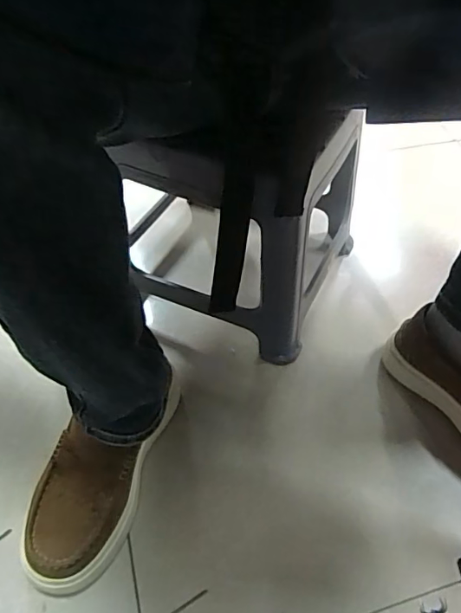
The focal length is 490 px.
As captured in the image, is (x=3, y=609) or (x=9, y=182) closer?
(x=9, y=182)

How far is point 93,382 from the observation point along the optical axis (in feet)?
1.221

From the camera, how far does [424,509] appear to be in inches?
20.31

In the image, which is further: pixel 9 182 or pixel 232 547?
pixel 232 547

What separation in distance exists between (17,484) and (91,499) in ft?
0.429

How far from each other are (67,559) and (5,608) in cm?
8.7

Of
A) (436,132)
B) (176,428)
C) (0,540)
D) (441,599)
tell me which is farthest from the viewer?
(436,132)

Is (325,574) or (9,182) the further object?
(325,574)

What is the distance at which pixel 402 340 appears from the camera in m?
0.618

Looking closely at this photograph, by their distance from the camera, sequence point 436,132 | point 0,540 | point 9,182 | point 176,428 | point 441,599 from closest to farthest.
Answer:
point 9,182 → point 441,599 → point 0,540 → point 176,428 → point 436,132

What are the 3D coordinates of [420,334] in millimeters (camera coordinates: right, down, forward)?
(240, 36, 594)

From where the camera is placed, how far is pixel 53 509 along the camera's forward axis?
48.4 centimetres

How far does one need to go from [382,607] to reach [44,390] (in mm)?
475

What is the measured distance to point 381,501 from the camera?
20.68 inches

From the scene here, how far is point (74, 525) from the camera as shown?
47.2cm

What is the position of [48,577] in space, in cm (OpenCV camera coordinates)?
(-17.7, 26.4, 45.9)

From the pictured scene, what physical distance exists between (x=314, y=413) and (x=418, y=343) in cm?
16.0

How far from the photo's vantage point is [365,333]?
2.298ft

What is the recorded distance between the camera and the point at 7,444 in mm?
593

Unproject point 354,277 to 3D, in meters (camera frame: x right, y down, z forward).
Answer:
(0.202, -0.045, 0.782)

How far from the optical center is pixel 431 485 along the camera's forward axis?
0.534m

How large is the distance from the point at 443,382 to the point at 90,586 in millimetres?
458

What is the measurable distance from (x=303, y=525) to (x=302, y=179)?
367mm
